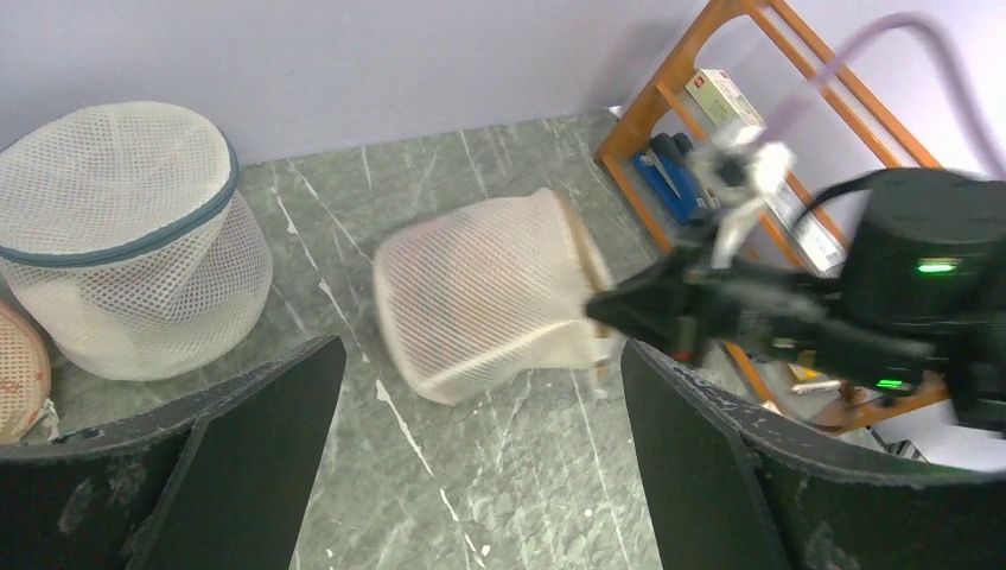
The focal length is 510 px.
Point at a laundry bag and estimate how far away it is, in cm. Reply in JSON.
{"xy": [138, 261], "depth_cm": 32.1}
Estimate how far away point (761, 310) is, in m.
0.297
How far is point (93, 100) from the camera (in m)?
0.404
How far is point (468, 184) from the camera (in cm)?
65.8
